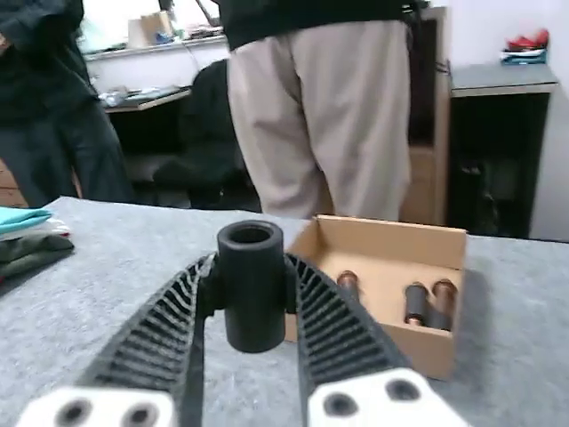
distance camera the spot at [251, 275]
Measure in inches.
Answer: It's 4.8 in away.
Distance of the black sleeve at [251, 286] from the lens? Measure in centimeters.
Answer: About 12.3 cm from the camera.
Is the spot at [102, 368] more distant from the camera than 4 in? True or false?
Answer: False
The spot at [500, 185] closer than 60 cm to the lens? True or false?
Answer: False
